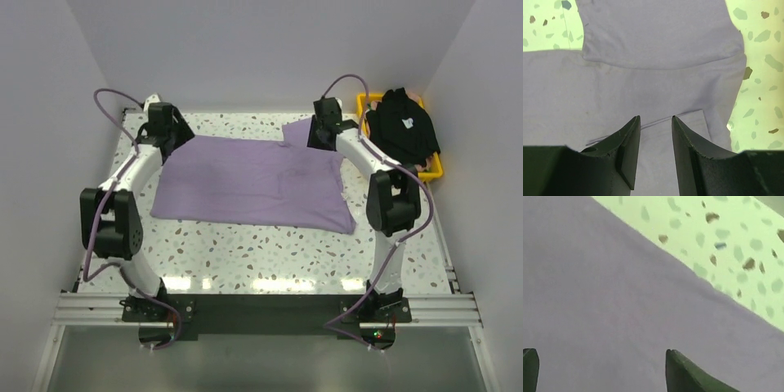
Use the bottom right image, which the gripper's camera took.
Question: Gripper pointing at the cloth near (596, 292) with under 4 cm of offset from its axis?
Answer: no

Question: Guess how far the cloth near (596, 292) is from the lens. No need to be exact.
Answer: 30 cm

